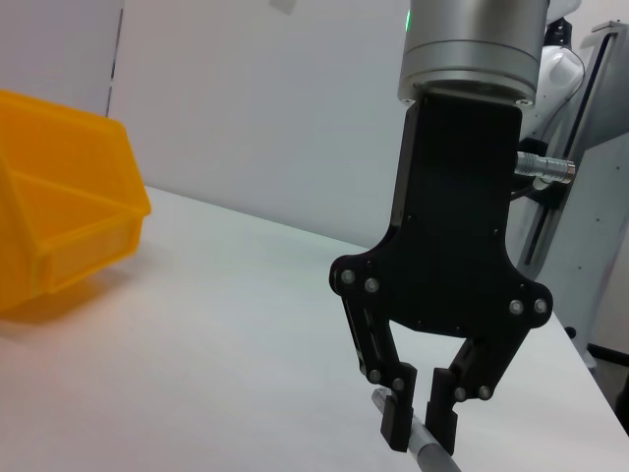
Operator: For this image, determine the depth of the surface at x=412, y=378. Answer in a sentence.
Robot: The surface at x=412, y=378 has a depth from the camera of 24.2 centimeters.
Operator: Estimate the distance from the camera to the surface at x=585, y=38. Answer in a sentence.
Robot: The distance from the camera to the surface at x=585, y=38 is 191.2 centimeters.
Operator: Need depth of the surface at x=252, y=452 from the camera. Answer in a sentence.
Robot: The z-distance from the camera to the surface at x=252, y=452 is 31.2 centimeters.
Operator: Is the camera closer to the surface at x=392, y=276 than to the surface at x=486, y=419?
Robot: yes
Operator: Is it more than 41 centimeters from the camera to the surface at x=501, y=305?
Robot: no
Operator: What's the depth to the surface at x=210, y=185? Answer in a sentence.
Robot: From the viewpoint of this photo, the surface at x=210, y=185 is 78.7 centimeters away.
